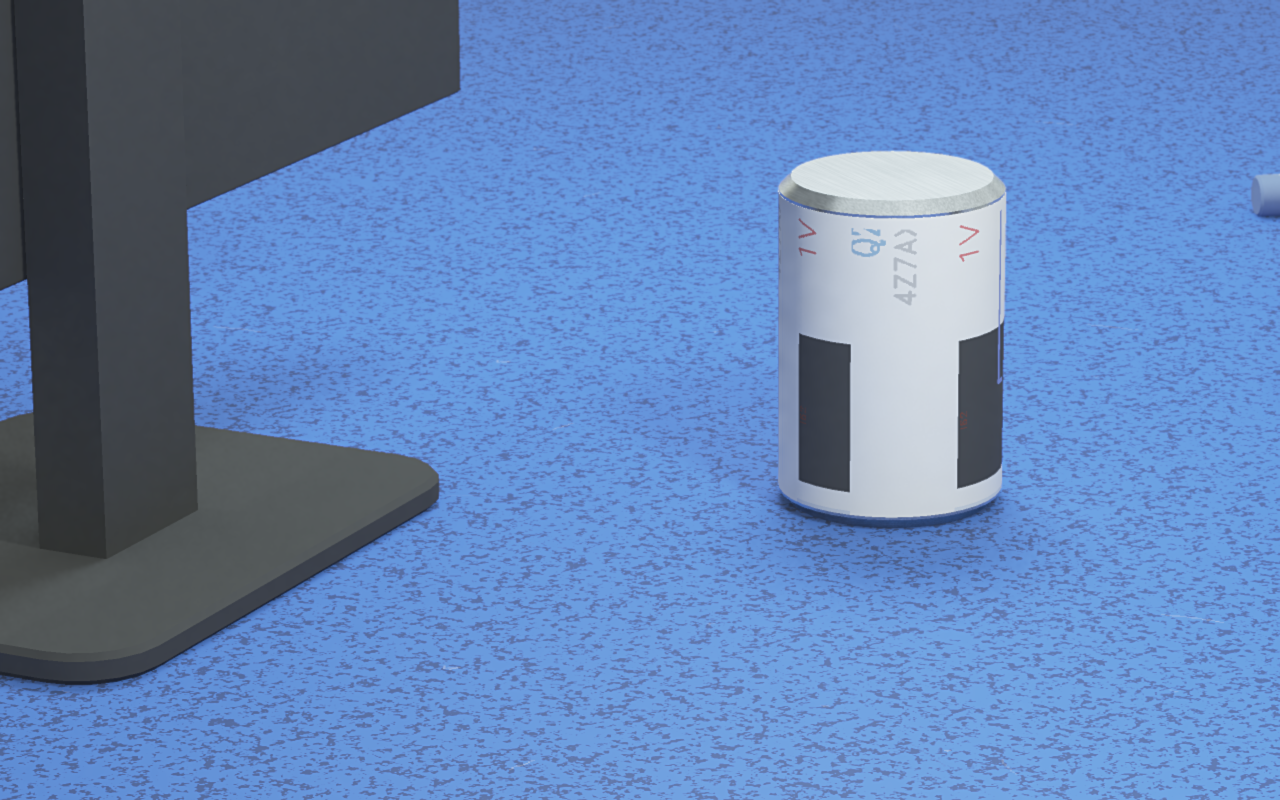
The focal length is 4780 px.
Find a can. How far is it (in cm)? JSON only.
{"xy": [891, 338], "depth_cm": 153.3}
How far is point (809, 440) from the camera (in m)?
1.555
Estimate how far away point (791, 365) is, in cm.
155.7
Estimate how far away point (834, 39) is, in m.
2.262
